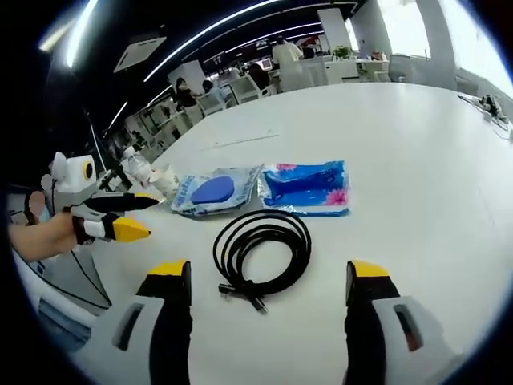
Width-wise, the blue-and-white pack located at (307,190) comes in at 5.4 inches.
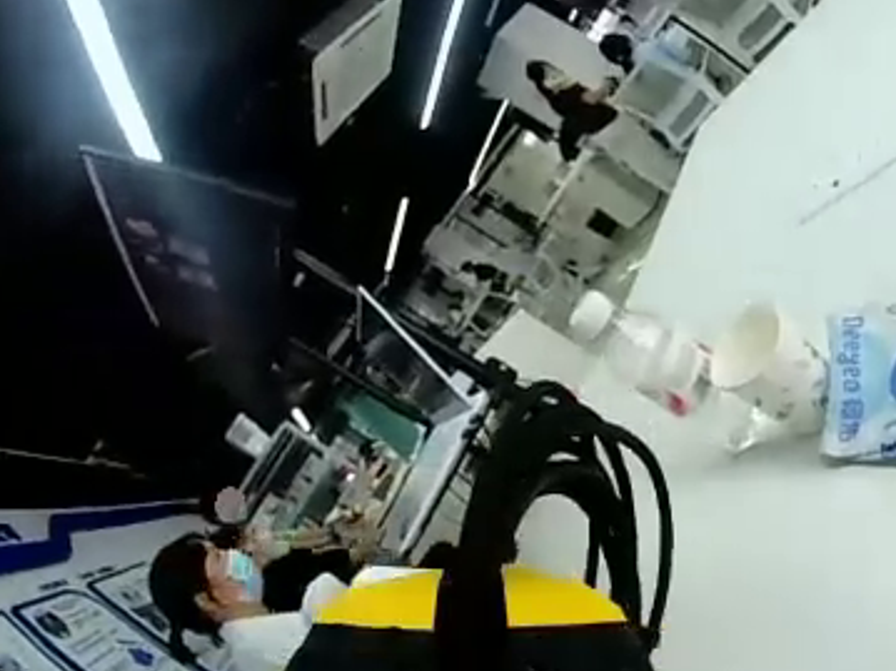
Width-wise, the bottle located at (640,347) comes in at 1.9 inches.
